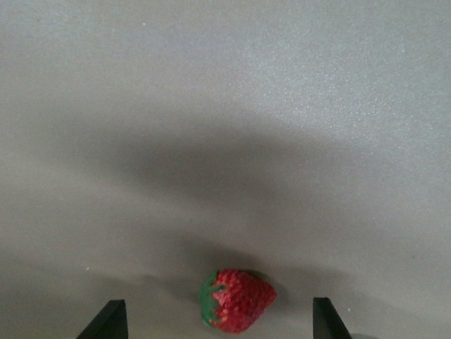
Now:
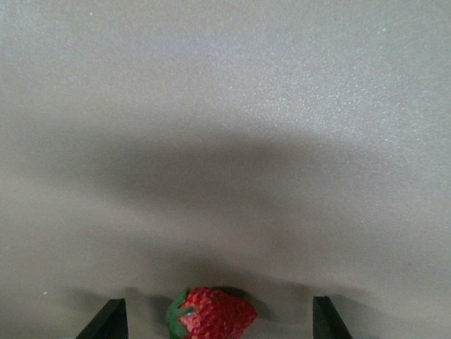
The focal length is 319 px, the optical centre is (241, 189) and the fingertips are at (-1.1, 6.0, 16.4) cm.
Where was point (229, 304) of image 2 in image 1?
[254, 285]
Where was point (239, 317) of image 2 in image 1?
[263, 296]
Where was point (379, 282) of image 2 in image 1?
[384, 272]
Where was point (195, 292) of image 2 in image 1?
[225, 273]
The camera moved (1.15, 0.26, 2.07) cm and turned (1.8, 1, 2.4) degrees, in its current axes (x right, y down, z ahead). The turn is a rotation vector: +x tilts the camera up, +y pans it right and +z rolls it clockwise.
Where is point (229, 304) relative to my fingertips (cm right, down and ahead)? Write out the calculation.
Match in image 1: (254, 285)
Lens distortion: small
With the camera's turn undone = (254, 285) rotated by (-1.8, -1, -2.4) degrees = (253, 295)
Parallax in x = 253 - 229 = 24 px
Pixels from centre = 253 - 241 = 12 px
Depth = (focal length · move right - pixels from centre · move ahead) / parallax = (319 · 1.15 - 12 · 2.07) / 24 = (366.85 - 24.84) / 24 = 342.01 / 24 = 14.3 cm
Right of the camera = (x - centre x) · depth / focal length = (229 - 241) · 14.3 / 319 = -0.5 cm
Down from the camera = (y - centre y) · depth / focal length = (304 - 189) · 14.3 / 319 = 5.2 cm
Offset = (right, down, depth) - fingertips = (-0.5, 5.2, 14.3) - (-1.1, 6.0, 16.4) = (0.6, -0.8, -2.1) cm
Between the fingers? maybe
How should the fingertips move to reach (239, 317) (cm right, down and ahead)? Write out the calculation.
Match in image 1: (263, 296)
Lens distortion: small
With the camera's turn undone = (263, 296) rotated by (-1.8, -1, -2.4) degrees = (262, 306)
Parallax in x = 262 - 239 = 23 px
Pixels from centre = 262 - 241 = 21 px
Depth = (focal length · move right - pixels from centre · move ahead) / parallax = (319 · 1.15 - 21 · 2.07) / 23 = (366.85 - 43.47) / 23 = 323.38 / 23 = 14.1 cm
Right of the camera = (x - centre x) · depth / focal length = (239 - 241) · 14.1 / 319 = -0.1 cm
Down from the camera = (y - centre y) · depth / focal length = (317 - 189) · 14.1 / 319 = 5.7 cm
Offset = (right, down, depth) - fingertips = (-0.1, 5.7, 14.1) - (-1.1, 6.0, 16.4) = (1.0, -0.3, -2.3) cm
Between the fingers? yes
